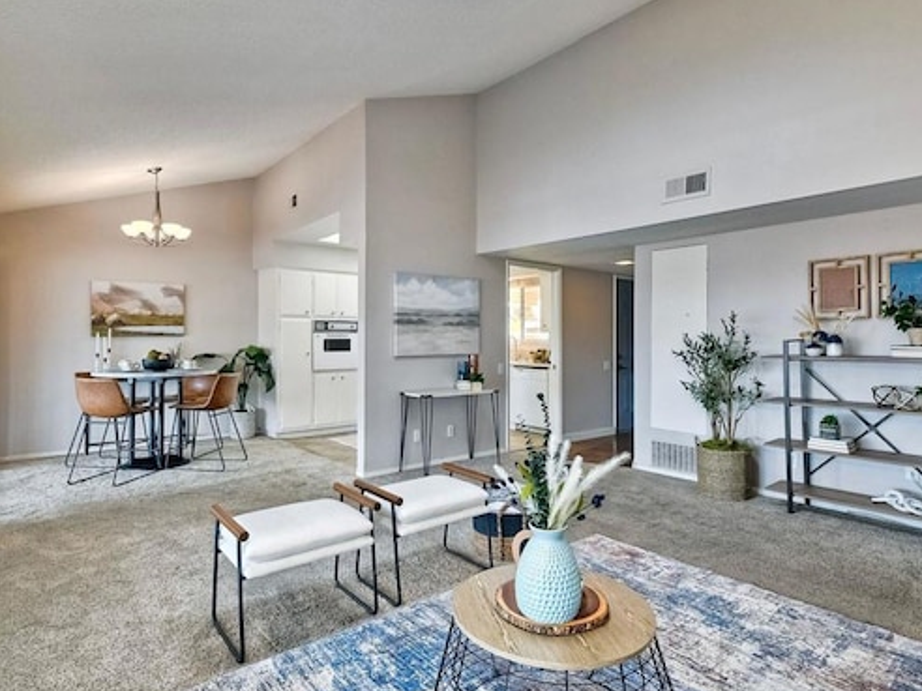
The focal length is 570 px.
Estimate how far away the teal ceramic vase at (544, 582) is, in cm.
168.3
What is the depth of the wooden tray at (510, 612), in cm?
171.3
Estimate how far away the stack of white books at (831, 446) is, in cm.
410.2
